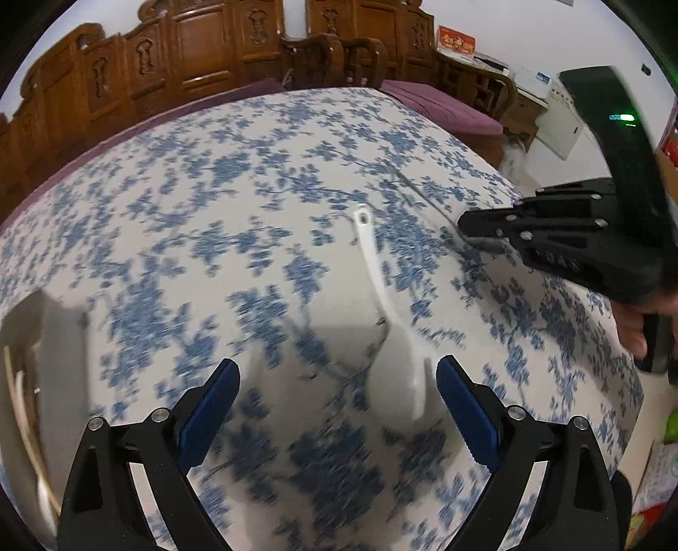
- Where along the depth axis is point (x=440, y=93), counting from the camera?
a) 2.291 m b) 1.416 m c) 0.875 m
- c)
- Where along the depth axis is the blue-flowered tablecloth at (x=237, y=178), counting from the camera?
a) 0.525 m b) 0.246 m
- b)
- Where along the depth axis is point (x=160, y=115), counting from the camera?
a) 0.221 m b) 0.380 m c) 0.129 m d) 0.652 m
- d)
- Where along the depth axis is the white ceramic spoon at (x=383, y=305), counting from the camera?
a) 0.178 m b) 0.292 m
- a)
- Where along the depth axis is point (x=362, y=489), counting from the camera?
a) 0.114 m b) 0.213 m
- a)
- Where along the depth axis is point (x=445, y=273), counting from the camera?
a) 0.101 m b) 0.051 m c) 0.198 m d) 0.026 m
- c)
- does point (x=476, y=136) sit closer to the lens than point (x=345, y=296) does
a) Yes b) No
- b)
- Along the viewing direction, how far away is point (x=281, y=468)?
a) 0.028 m b) 0.058 m c) 0.118 m
- c)
